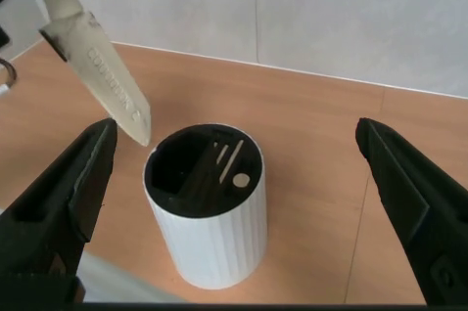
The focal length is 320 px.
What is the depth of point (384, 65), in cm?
68.2
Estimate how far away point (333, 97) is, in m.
0.748
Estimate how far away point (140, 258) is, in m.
0.535
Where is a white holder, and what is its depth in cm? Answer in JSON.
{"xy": [207, 238], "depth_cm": 36.5}
